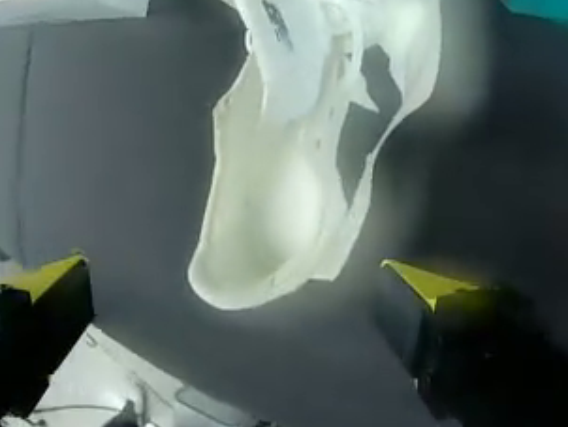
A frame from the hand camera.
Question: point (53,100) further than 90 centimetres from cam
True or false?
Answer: False

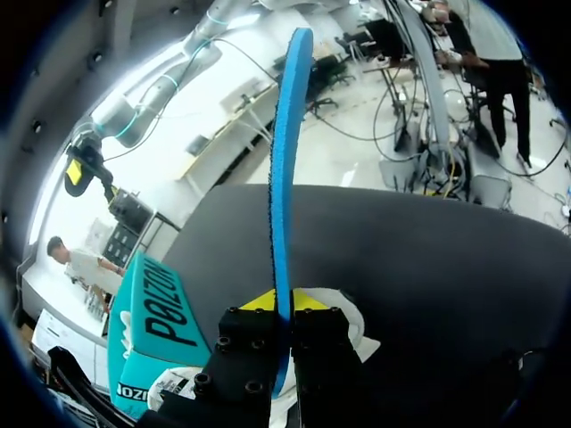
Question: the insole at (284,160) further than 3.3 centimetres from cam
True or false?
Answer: True

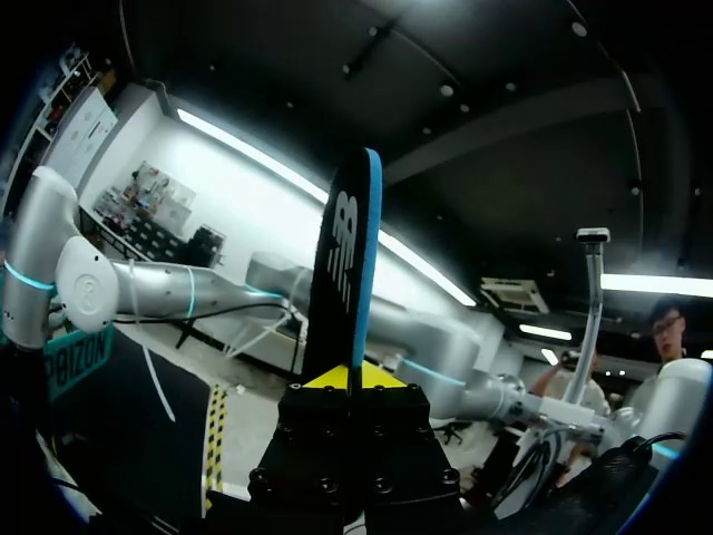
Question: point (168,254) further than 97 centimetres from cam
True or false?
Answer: True

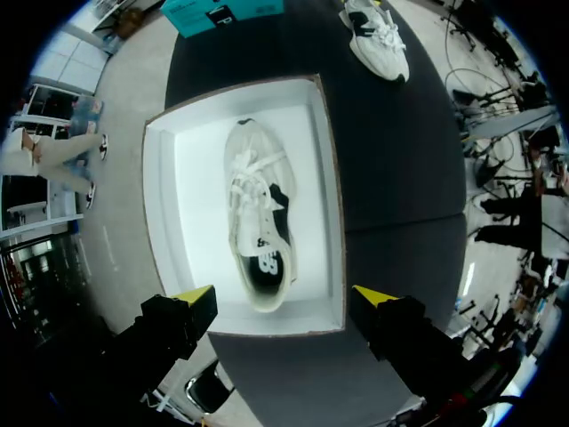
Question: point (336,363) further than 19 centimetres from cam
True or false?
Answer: True

